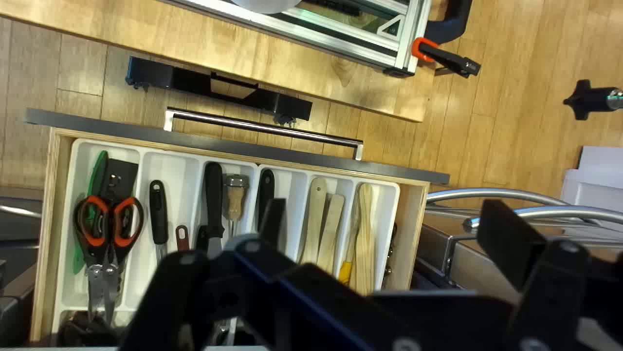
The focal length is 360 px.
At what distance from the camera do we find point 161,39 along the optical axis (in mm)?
514

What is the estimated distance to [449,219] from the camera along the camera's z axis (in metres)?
0.782

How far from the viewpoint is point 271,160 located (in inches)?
23.71

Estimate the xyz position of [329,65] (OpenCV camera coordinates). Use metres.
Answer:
(0.025, -0.184, 0.591)

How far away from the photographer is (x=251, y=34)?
0.549 metres

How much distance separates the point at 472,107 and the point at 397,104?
4.587 ft

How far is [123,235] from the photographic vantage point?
594 millimetres

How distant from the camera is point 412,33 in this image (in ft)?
1.892

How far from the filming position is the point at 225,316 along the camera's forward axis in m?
0.115

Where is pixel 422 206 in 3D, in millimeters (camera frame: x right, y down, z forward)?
(204, 56, 672)

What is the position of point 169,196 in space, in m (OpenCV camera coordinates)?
(-0.251, 0.033, 0.620)

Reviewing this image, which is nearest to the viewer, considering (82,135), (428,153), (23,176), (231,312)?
(231,312)

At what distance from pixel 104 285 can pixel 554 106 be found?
225.2 cm

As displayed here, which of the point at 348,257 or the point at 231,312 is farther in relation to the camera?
the point at 348,257

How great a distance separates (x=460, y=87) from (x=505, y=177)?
570mm

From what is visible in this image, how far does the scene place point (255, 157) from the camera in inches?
23.15

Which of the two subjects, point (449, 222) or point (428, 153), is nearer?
point (449, 222)

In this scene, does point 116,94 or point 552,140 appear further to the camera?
point 552,140

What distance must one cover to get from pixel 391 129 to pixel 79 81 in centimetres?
121.7

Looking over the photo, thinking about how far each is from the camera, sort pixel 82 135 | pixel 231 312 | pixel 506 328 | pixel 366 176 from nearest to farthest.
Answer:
pixel 506 328
pixel 231 312
pixel 82 135
pixel 366 176

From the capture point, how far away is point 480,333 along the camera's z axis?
8.4 centimetres

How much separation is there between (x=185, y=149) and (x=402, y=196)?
40.9cm

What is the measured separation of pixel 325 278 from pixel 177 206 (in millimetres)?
585
